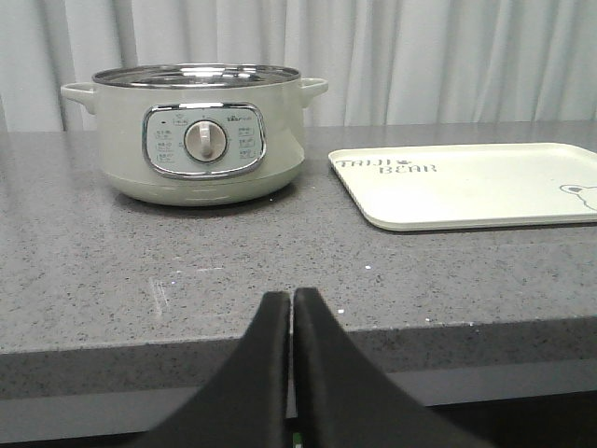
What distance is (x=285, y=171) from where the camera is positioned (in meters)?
0.517

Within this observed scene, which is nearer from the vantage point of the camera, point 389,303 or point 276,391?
point 276,391

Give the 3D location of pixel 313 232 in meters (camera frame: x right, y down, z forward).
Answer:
(0.025, 0.028, 0.453)

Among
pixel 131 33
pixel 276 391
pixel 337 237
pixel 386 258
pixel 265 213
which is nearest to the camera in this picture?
pixel 276 391

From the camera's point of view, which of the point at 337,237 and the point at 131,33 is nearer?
the point at 337,237

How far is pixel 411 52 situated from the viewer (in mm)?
875

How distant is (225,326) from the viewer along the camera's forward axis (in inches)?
12.49

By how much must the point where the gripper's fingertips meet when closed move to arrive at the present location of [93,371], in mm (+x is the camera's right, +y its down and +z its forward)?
(-128, 80, 185)

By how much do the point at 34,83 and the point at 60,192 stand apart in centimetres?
39.4

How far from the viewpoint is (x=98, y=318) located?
0.325 meters

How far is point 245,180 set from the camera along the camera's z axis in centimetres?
47.9

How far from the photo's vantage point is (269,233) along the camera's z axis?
45.1 cm

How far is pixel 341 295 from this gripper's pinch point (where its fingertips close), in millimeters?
237

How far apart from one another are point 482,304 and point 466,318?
2.5cm

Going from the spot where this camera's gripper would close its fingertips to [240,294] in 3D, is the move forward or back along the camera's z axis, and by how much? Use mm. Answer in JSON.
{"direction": "forward", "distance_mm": 232}

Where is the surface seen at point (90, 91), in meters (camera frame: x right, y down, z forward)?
(-0.232, -0.133, 0.542)

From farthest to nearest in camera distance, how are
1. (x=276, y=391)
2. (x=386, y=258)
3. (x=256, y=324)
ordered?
(x=386, y=258) → (x=256, y=324) → (x=276, y=391)

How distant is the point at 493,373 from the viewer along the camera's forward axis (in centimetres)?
34.9

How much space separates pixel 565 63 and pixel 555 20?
3.64 inches

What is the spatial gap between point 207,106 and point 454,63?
648 mm

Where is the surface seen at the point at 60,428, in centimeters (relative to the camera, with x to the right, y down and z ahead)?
(-16.0, 15.8, 32.7)

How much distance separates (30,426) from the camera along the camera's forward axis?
32.2 cm

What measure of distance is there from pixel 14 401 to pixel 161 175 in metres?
0.227

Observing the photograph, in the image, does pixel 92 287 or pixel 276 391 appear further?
pixel 92 287

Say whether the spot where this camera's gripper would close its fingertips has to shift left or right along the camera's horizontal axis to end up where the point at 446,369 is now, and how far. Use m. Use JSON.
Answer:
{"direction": "right", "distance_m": 0.112}

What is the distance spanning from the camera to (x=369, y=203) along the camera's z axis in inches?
19.69

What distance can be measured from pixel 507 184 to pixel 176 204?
1.297 ft
